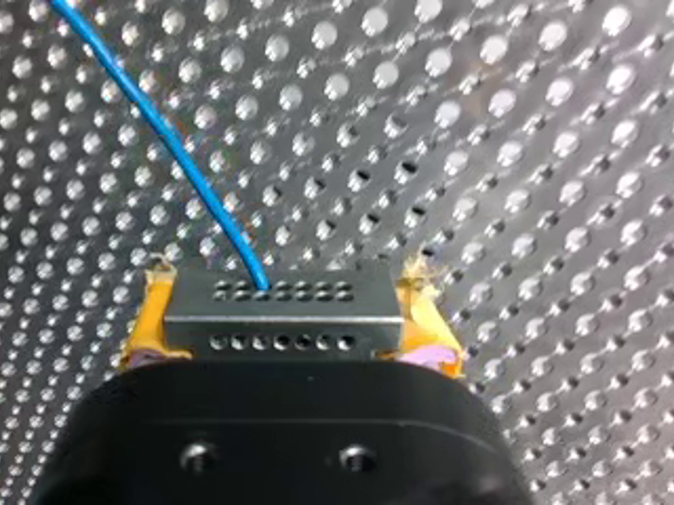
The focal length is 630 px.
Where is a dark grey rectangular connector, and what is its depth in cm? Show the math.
Location: (327, 312)
Opposite edges: (167, 311), (399, 311)
Apparent size = 399 − 167 = 232 px
Physical size ≈ 4.2 cm
Depth = focal length × physical size / apparent size = 630 × 4.2 / 232 = 11.4 cm
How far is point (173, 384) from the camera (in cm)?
8.4
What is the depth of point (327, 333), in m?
0.11
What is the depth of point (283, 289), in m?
0.12
